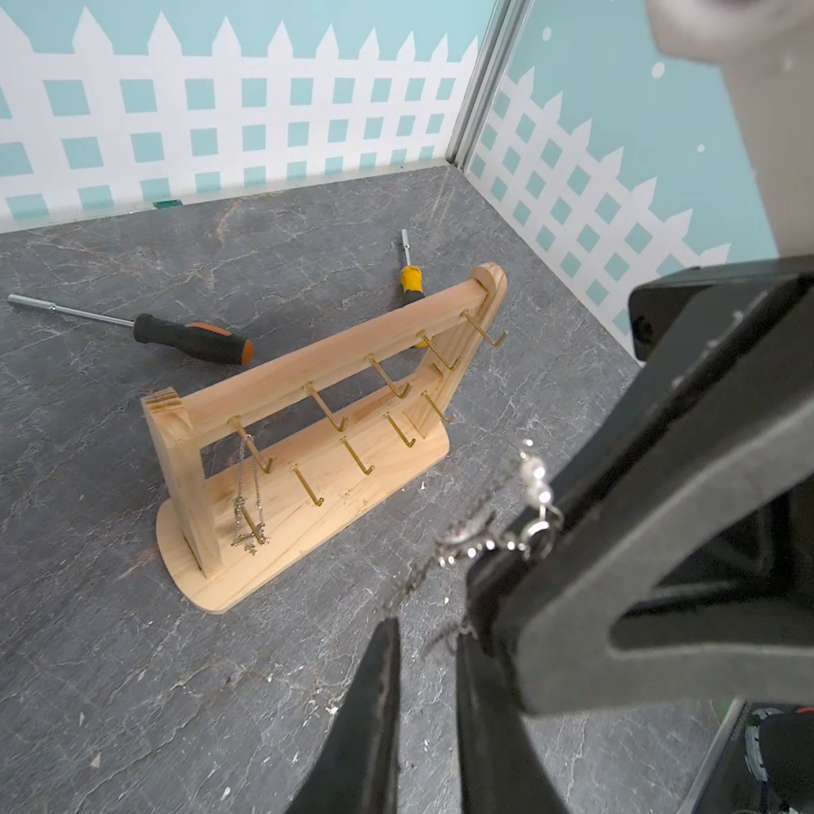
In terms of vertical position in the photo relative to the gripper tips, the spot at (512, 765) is further down.
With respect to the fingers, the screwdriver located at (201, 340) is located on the left.
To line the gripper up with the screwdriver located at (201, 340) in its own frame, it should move 0.197 m to the left and 0.053 m down.
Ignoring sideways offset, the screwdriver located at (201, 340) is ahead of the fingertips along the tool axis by 0.313 m.
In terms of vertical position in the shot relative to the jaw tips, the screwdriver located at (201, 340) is further up.
